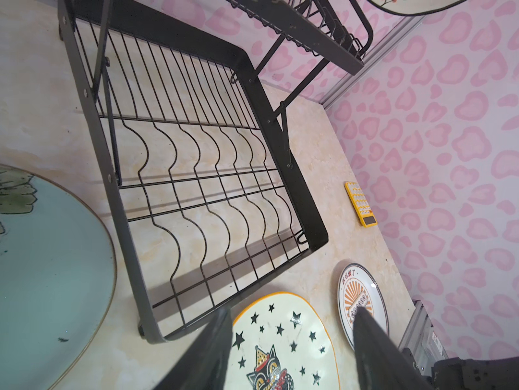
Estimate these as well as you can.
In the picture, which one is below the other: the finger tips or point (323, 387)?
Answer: point (323, 387)
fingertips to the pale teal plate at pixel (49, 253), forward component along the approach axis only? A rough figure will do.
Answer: around 10 cm
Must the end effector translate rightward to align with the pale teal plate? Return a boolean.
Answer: false
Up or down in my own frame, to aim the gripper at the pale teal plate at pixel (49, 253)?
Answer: down
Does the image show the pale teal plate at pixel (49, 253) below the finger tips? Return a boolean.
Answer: false
